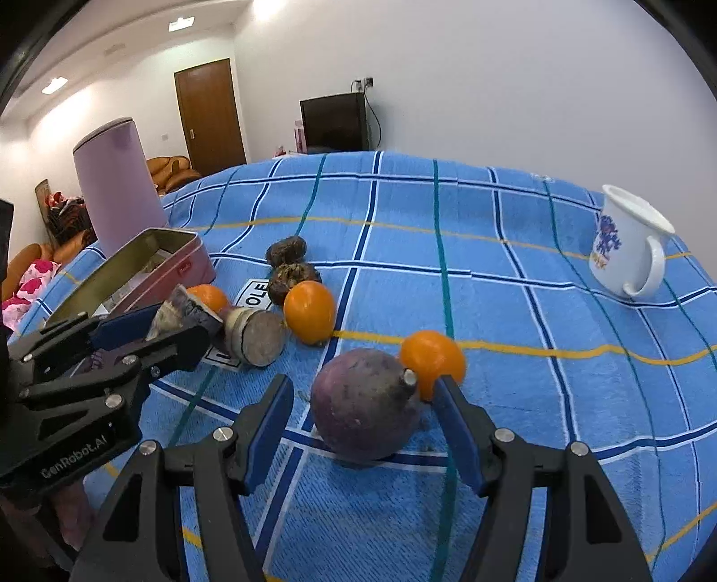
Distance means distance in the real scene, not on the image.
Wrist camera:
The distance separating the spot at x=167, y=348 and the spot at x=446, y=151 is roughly 153.0 centimetres.
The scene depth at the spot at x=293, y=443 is 12.8 centimetres.
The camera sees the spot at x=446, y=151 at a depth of 124.8 centimetres.
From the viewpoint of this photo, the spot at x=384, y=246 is 26.1 centimetres away.
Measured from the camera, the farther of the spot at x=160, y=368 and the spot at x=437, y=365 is the spot at x=437, y=365.
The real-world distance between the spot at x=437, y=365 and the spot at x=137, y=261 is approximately 37.2 centimetres.
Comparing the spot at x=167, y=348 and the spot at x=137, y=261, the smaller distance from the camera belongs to the spot at x=167, y=348.
